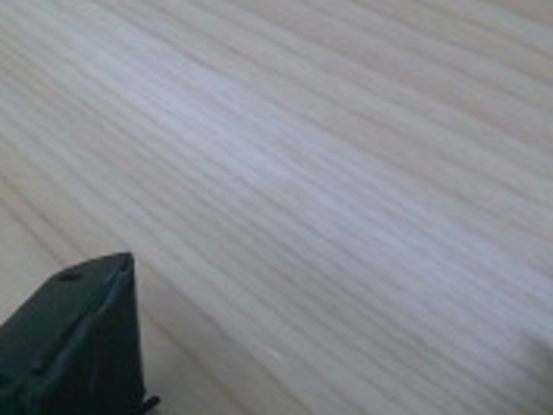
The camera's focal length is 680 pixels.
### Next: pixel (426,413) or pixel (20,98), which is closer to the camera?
pixel (426,413)

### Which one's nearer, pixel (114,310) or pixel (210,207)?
pixel (114,310)

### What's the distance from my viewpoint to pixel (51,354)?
6.8 cm

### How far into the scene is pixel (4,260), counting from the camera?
11.9 cm

